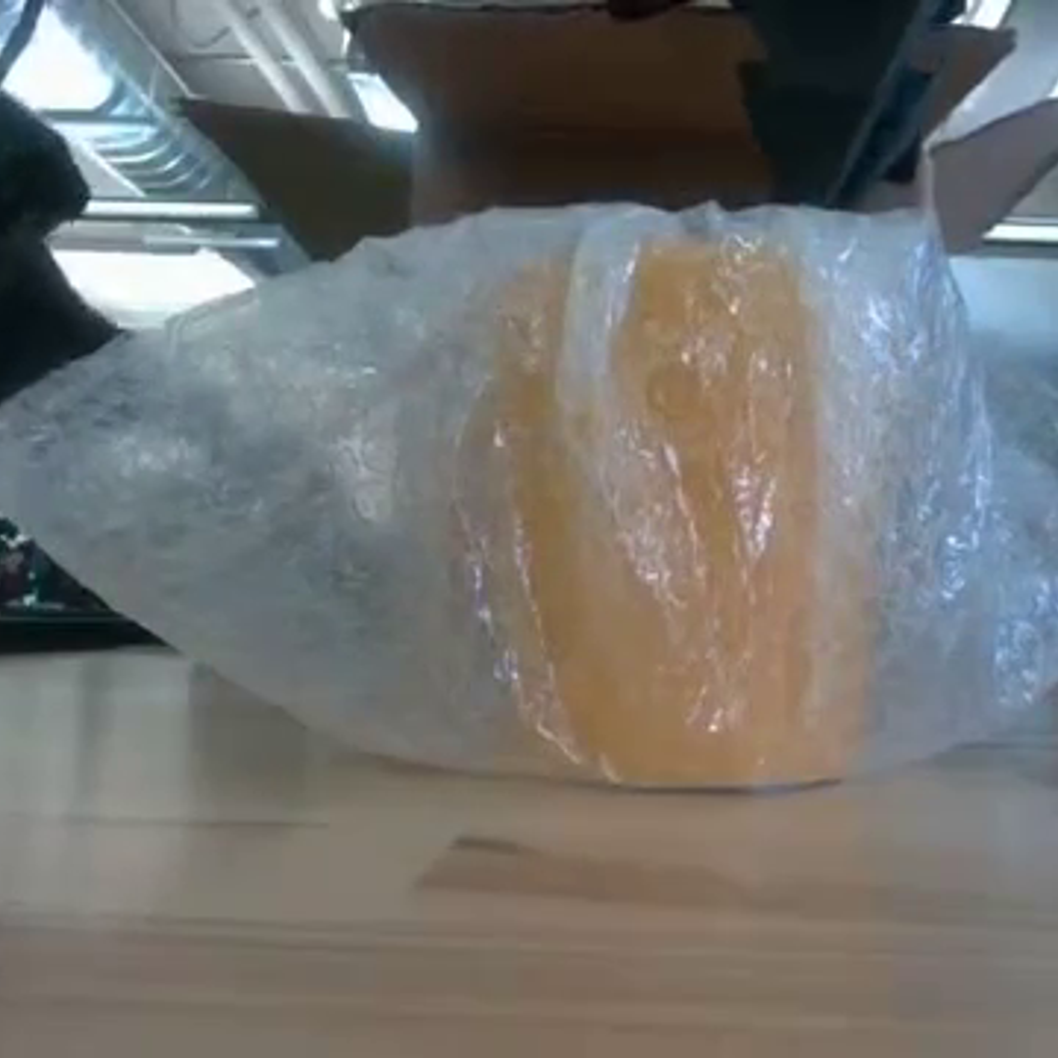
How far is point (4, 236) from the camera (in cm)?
35.9
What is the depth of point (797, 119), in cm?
24.7
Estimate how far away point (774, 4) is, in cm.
24.6
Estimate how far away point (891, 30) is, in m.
0.239
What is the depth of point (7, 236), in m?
0.360
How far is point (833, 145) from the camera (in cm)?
24.5
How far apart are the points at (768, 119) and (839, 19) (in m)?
0.031
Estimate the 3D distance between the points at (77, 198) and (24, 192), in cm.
2.7
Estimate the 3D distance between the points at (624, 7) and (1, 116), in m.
0.222
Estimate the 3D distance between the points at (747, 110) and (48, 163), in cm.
25.8
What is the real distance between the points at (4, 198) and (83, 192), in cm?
3.6
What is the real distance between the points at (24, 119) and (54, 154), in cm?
1.6
